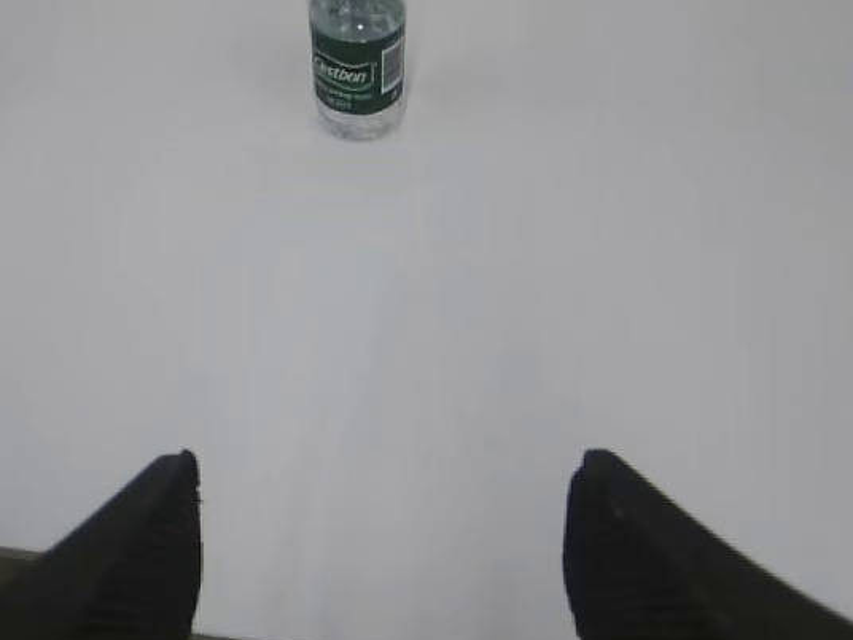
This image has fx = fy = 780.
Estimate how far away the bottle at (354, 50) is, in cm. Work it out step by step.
Actual span ≈ 5.7 cm
Endpoints: (311, 50), (406, 50)
Span in pixels = 406 - 311 = 95 px
Depth = focal length · actual span / span in pixels = 780 · 5.7 / 95 = 46.8 cm
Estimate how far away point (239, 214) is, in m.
0.471
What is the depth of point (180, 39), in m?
0.566
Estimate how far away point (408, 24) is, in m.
0.581
